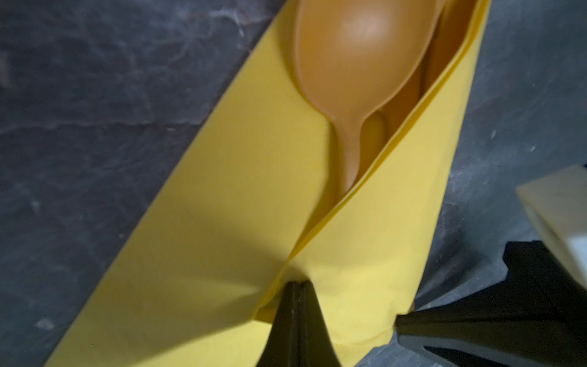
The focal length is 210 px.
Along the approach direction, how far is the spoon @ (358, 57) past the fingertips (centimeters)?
Looks like 0.7 centimeters.
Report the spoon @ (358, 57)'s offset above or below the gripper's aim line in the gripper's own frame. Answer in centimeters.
Go 9.0 centimeters up.
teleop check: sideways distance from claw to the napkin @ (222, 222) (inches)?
1.0 inches left, roughly.
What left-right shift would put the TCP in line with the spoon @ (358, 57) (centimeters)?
Approximately 1.9 centimeters right.
